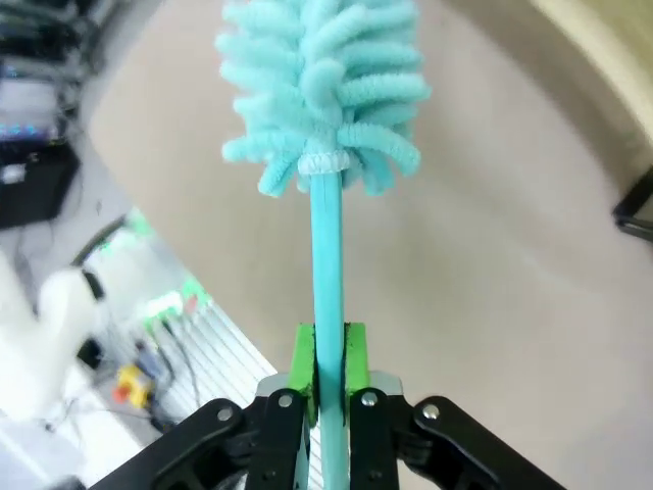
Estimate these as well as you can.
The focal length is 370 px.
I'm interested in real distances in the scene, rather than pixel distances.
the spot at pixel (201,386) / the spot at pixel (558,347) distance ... 25.1 in
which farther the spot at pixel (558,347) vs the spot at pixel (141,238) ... the spot at pixel (141,238)
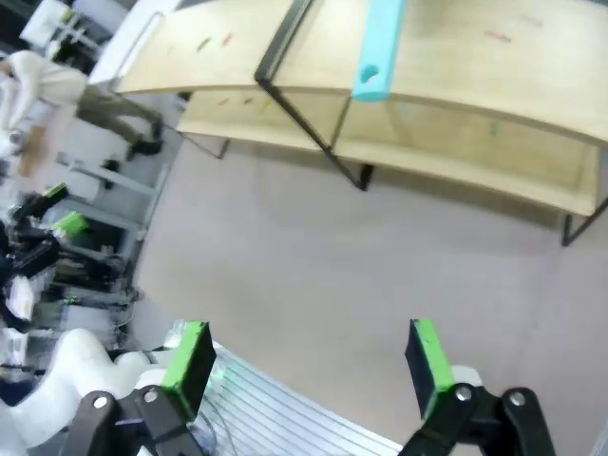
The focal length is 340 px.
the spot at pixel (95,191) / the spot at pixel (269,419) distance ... 113.6 in
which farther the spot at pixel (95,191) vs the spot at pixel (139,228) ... the spot at pixel (95,191)
